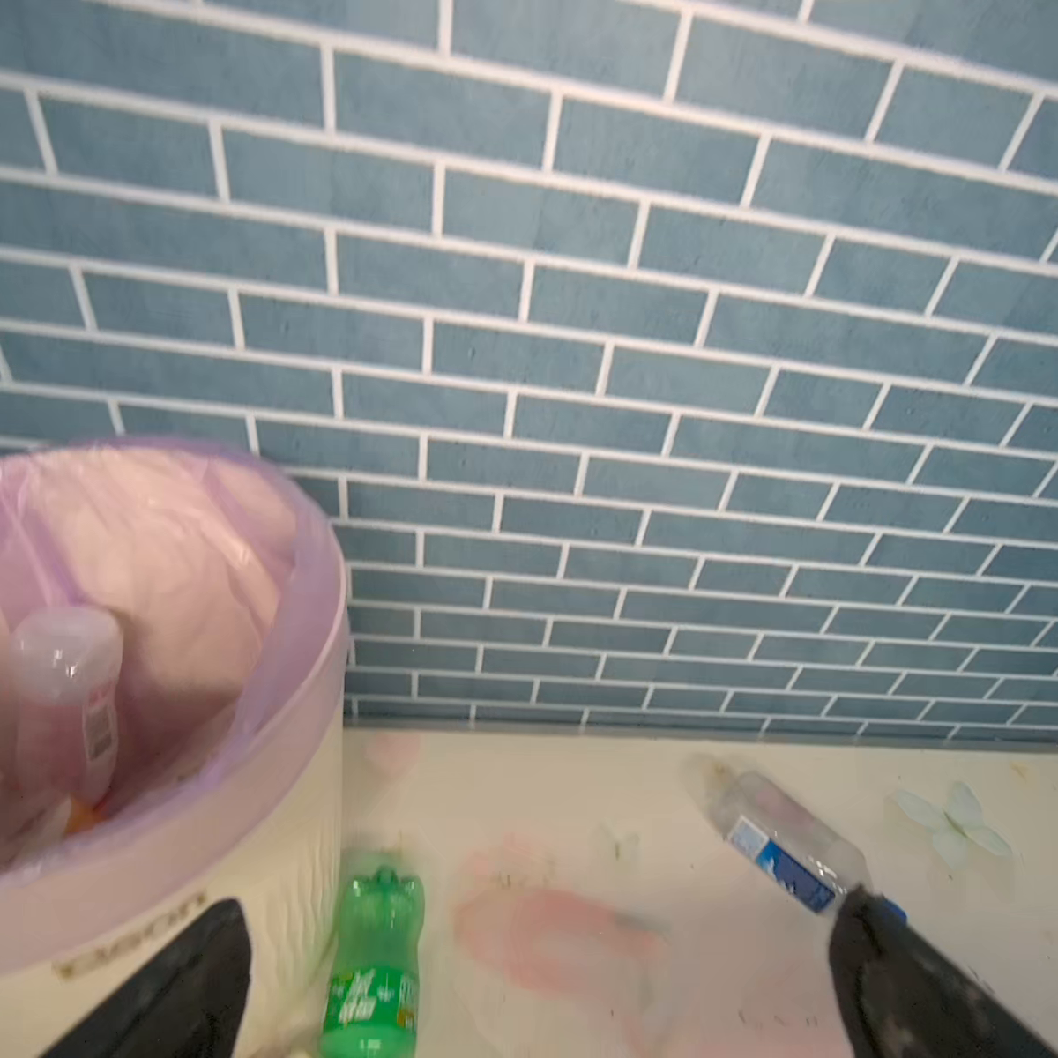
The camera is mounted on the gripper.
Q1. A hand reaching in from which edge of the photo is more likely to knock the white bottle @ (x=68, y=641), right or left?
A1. left

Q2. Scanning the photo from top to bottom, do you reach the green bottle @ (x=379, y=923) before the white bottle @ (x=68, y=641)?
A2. no

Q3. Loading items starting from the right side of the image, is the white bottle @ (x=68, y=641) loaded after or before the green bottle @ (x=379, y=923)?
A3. after

